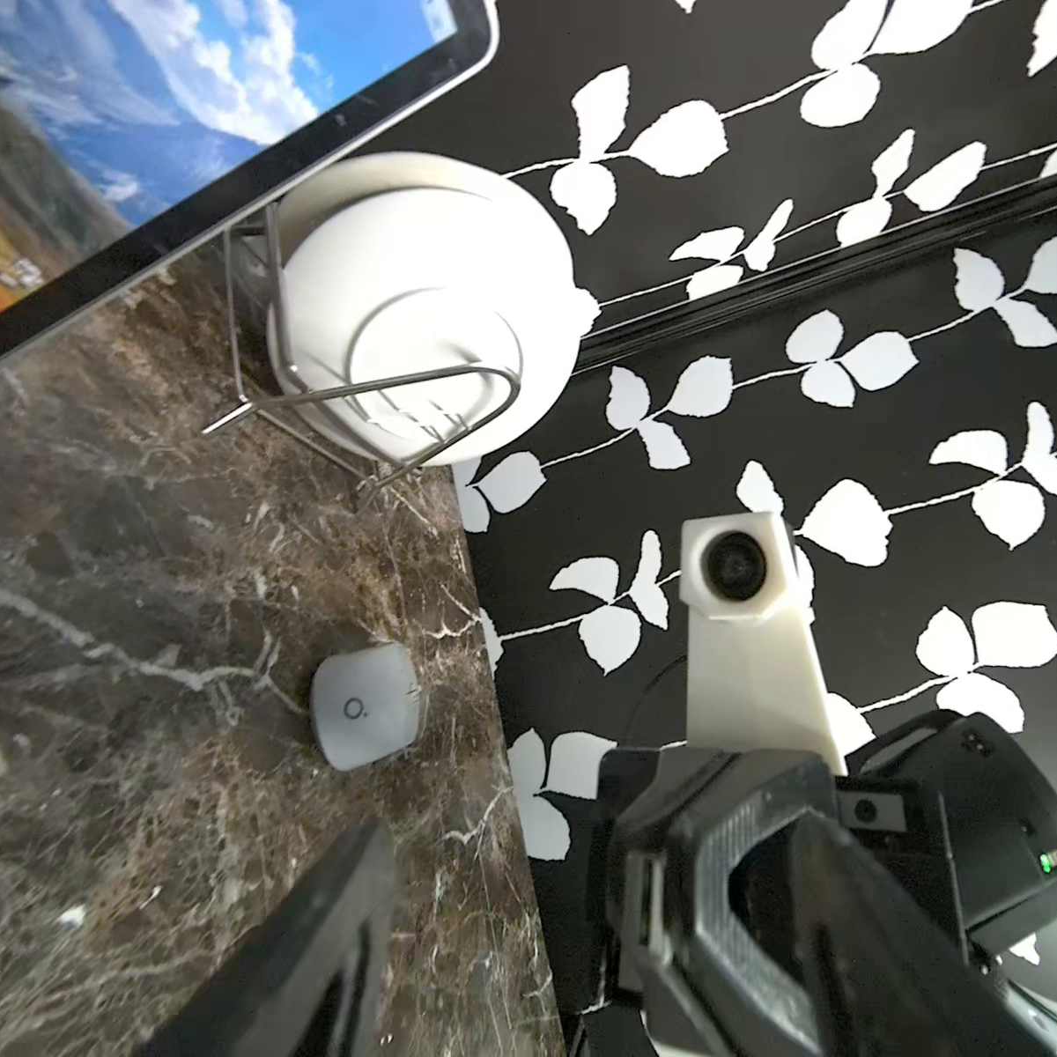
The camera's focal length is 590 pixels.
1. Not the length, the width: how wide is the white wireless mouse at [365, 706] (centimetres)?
About 6.7 cm, judging by the image.
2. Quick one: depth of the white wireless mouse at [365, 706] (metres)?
Roughly 0.340 m from the viewpoint.
